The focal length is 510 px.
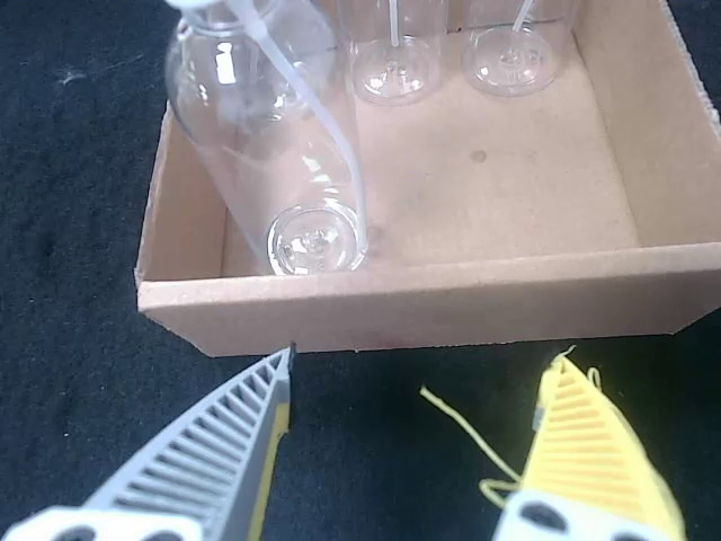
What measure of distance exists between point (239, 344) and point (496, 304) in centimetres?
8.2

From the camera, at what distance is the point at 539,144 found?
0.201 m

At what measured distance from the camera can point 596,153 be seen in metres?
0.198

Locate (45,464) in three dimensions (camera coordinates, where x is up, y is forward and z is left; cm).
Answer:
(-6.7, 17.1, 10.0)

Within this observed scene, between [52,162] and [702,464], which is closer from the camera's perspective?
[702,464]

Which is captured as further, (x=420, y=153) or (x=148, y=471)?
(x=420, y=153)

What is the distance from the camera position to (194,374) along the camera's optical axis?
178 millimetres

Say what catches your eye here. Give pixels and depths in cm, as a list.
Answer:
- box floor [507,192]: 19.5 cm

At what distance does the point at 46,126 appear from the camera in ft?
0.749

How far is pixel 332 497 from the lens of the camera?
0.157 m

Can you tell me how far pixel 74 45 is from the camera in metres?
0.246

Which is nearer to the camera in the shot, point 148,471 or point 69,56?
point 148,471

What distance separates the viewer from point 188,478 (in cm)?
8.4

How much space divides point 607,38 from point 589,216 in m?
0.070

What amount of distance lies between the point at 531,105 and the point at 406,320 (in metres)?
0.116

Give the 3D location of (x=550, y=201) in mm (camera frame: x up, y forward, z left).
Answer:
(24, 191, -75)

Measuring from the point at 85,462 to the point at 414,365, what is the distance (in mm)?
113

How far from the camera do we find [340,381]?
171 millimetres
